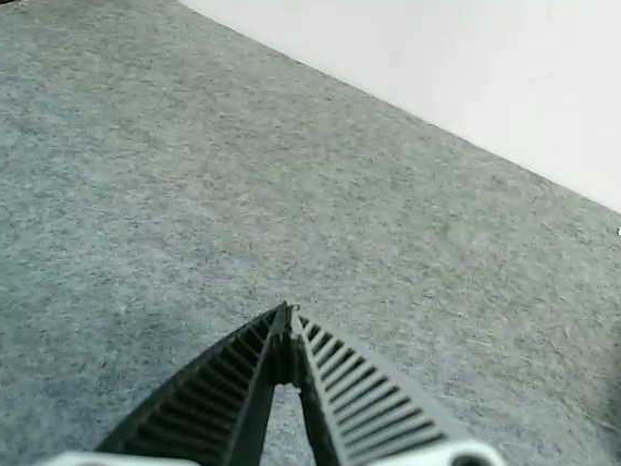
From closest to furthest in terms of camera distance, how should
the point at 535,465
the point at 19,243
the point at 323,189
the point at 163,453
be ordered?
the point at 163,453 < the point at 535,465 < the point at 19,243 < the point at 323,189

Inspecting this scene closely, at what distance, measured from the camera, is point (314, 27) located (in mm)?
468

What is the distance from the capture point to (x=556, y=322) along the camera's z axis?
0.295 meters

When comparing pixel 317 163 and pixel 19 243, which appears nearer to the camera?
pixel 19 243

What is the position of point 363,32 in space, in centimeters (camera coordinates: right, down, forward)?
(4.8, -18.1, 44.7)

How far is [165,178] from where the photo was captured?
1.001 ft

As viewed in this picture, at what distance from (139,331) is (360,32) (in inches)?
13.45

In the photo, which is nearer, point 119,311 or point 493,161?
point 119,311

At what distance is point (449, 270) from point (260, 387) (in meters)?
0.224

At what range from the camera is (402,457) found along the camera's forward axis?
78 mm

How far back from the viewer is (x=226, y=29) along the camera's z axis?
0.496 m

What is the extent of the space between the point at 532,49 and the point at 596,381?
0.841ft

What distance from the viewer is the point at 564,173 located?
0.423m

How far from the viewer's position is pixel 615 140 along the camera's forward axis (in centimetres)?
39.1

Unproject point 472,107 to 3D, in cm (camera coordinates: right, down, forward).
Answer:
(14.3, -11.1, 43.4)

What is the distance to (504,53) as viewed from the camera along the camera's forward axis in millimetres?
400

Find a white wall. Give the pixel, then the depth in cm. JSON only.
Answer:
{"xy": [494, 56], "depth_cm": 40.4}

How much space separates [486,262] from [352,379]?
0.806ft
